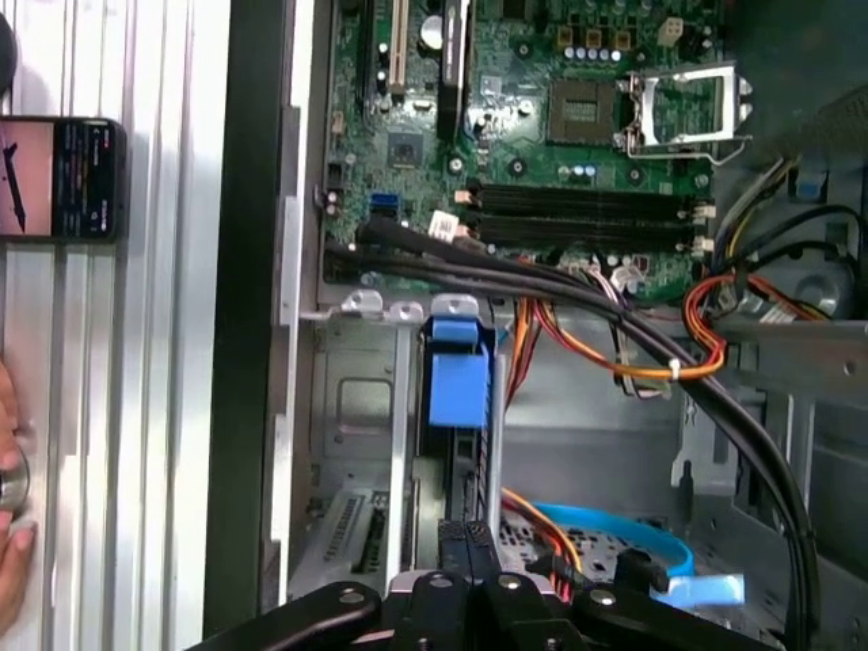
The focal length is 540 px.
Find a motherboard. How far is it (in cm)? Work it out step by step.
Pixel: (483, 118)
Edge pixels: (328, 127), (696, 151)
Size in the image = sqrt((696 - 328)^2 + (151 - 127)^2) = 369 px
True size ≈ 22.9 cm
Distance from the camera = focal length * true size / size in the image = 540 * 22.9 / 369 = 33.5 cm
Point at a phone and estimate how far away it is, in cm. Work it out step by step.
Pixel: (61, 163)
Edge pixels: (61, 240), (64, 116)
Size in the image = sqrt((64 - 61)^2 + (240 - 116)^2) = 124 px
True size ≈ 7.8 cm
Distance from the camera = focal length * true size / size in the image = 540 * 7.8 / 124 = 34.0 cm
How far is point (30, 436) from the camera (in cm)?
35.3
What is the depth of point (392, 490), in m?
0.202
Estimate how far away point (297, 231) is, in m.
0.188
